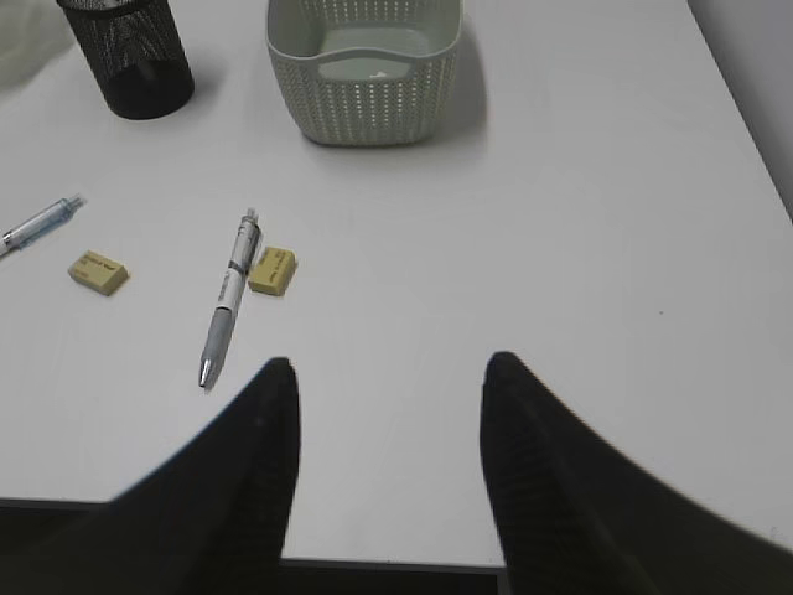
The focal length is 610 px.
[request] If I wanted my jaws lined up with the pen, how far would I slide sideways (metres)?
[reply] left by 0.103
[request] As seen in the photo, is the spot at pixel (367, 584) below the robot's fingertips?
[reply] yes
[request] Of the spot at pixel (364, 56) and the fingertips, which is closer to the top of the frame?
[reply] the spot at pixel (364, 56)
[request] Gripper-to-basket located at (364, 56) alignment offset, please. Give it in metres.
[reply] left by 0.013, then up by 0.035
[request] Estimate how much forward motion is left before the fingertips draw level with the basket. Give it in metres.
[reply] 0.358
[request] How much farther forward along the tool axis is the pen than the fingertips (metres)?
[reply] 0.256
